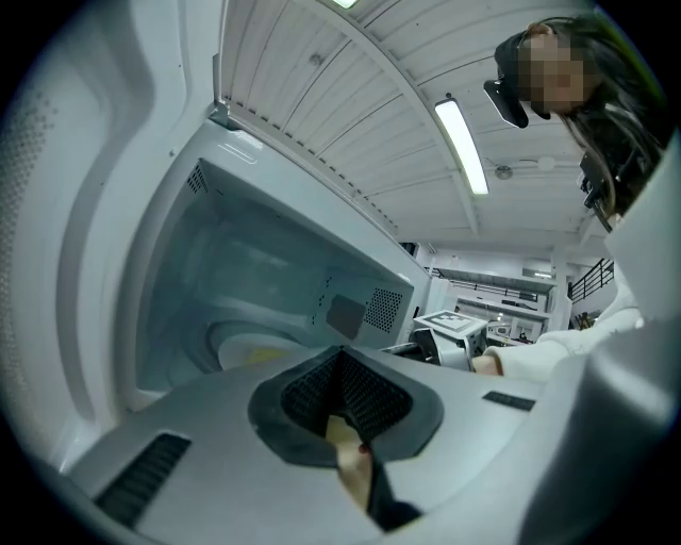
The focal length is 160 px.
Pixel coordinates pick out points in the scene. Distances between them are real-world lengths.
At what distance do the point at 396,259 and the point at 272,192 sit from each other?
15.5 cm

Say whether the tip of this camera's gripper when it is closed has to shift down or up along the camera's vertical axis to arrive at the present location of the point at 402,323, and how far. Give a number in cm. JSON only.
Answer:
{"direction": "down", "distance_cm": 2.7}

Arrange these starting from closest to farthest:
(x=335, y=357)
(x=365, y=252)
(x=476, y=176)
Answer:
(x=335, y=357), (x=365, y=252), (x=476, y=176)

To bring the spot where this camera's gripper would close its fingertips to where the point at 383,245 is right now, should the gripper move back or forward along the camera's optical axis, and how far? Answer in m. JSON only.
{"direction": "forward", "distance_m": 0.067}

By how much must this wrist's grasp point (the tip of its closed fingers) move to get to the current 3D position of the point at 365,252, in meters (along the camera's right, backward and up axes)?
(0.017, -0.054, 0.072)

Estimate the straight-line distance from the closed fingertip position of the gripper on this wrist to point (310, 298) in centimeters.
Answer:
33.0

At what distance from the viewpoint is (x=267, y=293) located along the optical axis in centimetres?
36.6

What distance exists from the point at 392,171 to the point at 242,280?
8.560ft

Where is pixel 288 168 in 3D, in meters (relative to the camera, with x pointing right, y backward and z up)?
(-0.039, -0.105, 0.076)

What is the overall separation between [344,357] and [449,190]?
2.81 metres

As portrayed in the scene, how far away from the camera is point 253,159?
0.294 ft

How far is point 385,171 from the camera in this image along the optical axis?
2231mm

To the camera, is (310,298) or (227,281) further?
(310,298)

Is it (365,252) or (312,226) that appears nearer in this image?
(312,226)

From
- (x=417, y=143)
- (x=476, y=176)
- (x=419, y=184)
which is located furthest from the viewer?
(x=419, y=184)

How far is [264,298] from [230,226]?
0.596 ft

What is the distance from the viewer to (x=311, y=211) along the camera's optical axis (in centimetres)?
12.2

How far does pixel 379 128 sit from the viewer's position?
1.54 meters

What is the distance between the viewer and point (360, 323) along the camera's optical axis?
28.9cm

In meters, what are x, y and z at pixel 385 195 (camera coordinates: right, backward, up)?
(0.838, -2.793, 1.408)

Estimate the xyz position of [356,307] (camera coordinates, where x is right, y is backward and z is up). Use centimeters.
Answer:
(3.1, -31.0, -7.3)

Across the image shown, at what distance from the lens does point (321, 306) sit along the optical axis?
1.306ft

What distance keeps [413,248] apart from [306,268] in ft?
15.66

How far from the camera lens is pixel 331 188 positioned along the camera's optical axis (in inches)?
5.05

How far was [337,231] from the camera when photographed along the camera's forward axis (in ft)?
0.46

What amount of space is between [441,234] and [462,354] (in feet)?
11.96
